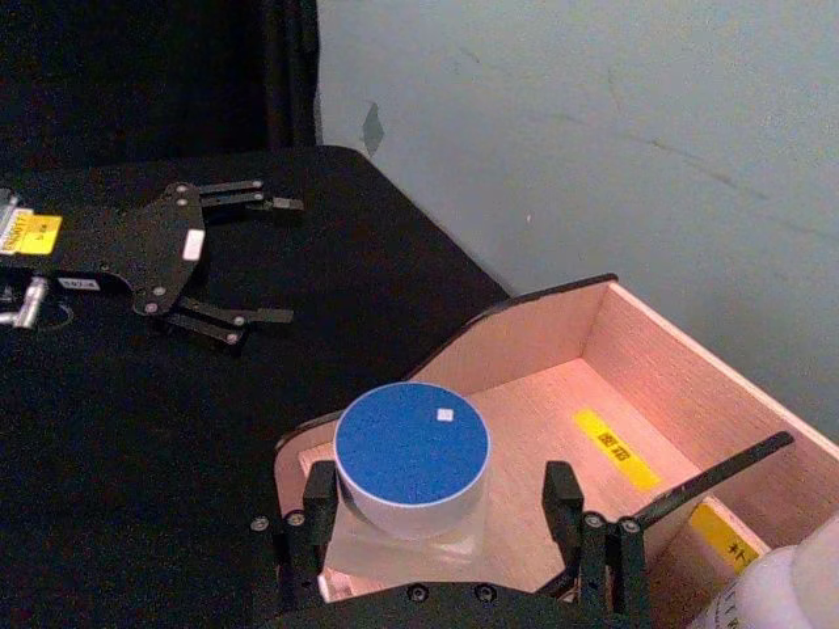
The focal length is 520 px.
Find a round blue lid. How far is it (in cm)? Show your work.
Pixel: (412, 442)
Opposite edges: (334, 444), (489, 444)
Span in the image = 489 - 334 = 155 px
Actual span ≈ 4.7 cm
Distance = focal length × actual span / span in the image = 520 × 4.7 / 155 = 15.8 cm
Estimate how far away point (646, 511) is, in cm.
17.5
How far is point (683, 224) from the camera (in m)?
0.32
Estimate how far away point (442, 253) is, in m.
0.55
